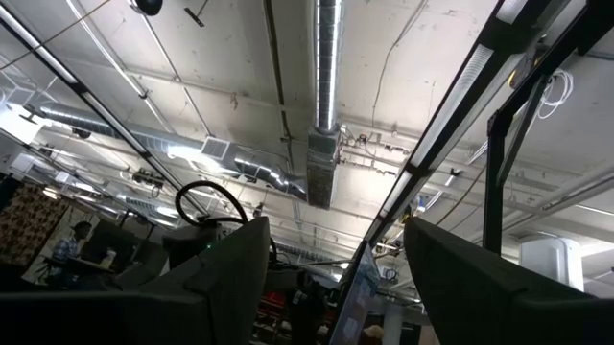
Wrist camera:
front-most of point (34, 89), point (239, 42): point (239, 42)
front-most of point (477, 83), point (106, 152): point (477, 83)
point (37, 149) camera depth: 4.9 meters
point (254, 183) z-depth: 4.7 meters
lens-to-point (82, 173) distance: 5.3 meters
